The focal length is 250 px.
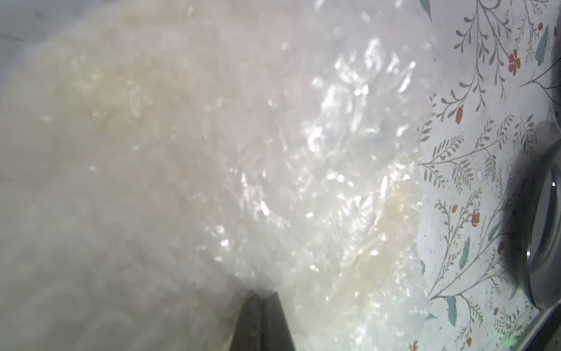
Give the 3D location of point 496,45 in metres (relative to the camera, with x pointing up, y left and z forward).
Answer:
(0.088, -0.156, 0.181)

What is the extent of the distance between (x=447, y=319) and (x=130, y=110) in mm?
255

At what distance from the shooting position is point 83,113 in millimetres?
68

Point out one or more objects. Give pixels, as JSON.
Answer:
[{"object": "cream plate", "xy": [82, 181]}]

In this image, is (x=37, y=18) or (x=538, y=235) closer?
(x=37, y=18)

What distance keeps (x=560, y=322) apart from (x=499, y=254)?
167 mm

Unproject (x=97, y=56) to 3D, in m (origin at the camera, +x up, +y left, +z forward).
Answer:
(0.033, 0.054, 0.070)

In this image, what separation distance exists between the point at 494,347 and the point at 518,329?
48 millimetres

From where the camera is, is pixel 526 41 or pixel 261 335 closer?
pixel 261 335

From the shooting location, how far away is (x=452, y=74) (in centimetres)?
16.3

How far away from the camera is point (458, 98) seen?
171 mm

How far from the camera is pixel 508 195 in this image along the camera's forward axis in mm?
226

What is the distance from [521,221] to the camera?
243 millimetres

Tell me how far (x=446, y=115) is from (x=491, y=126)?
6.0 cm

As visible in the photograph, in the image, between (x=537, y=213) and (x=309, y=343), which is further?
(x=537, y=213)

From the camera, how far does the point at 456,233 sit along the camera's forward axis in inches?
7.71

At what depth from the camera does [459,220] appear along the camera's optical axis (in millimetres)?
194

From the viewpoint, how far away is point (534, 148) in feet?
0.771
